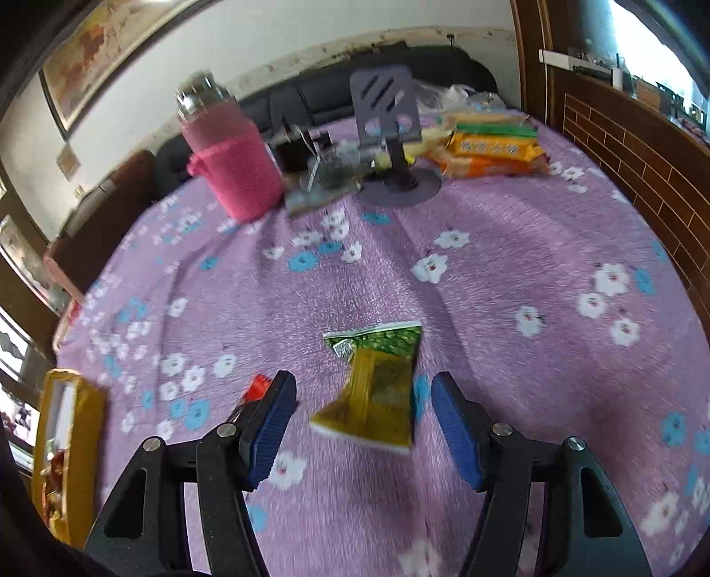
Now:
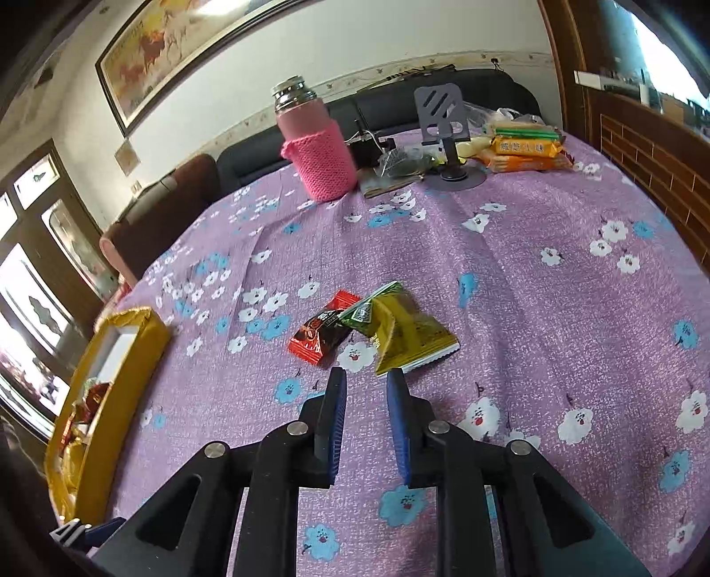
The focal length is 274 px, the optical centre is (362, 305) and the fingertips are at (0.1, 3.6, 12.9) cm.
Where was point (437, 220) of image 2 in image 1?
[376, 262]
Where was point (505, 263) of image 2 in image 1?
[468, 337]
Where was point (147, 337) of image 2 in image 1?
[83, 410]
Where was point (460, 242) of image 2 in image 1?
[408, 302]
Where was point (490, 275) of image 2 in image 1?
[447, 356]
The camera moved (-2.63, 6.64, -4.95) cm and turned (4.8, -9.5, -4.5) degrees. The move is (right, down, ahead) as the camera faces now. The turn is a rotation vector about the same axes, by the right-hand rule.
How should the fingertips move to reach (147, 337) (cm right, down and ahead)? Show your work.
Match in image 1: (83, 410)
Lens distortion: too large to triangulate
Depth by eye ≈ 23.6 cm
Right of the camera ≈ -24.2 cm
Down from the camera ≈ 3.6 cm
Offset = (right, down, depth) - fingertips = (-24.2, 3.6, 23.6) - (0.1, 3.6, 12.9) = (-24.3, 0.0, 10.7) cm
Between the fingers? no
